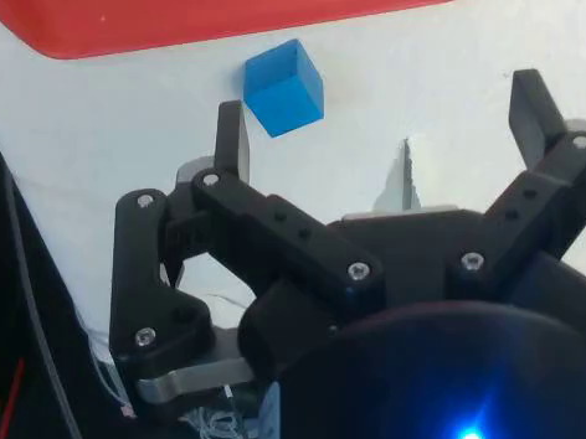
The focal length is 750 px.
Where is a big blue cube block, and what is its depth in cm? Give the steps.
Position in the image: (284, 94)
Endpoints: (266, 52), (299, 126)
Apparent span = √((299 − 266)² + (126 − 52)²) = 81 px
Physical span ≈ 6.6 cm
Depth = focal length × physical span ÷ apparent span = 750 × 6.6 ÷ 81 = 61.1 cm
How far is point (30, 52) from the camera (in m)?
0.631
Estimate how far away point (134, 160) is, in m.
0.719
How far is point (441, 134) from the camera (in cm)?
68.0
